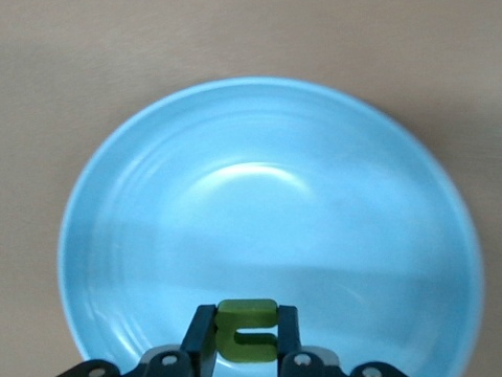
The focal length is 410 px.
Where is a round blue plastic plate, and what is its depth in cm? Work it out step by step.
Location: (275, 189)
Endpoints: (65, 214), (477, 246)
Apparent size = √((477 − 65)² + (246 − 214)²) = 413 px
Physical size ≈ 18.8 cm
Depth = focal length × physical size / apparent size = 410 × 18.8 / 413 = 18.7 cm
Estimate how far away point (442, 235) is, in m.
0.181
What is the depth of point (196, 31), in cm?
19.4
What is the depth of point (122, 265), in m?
0.215
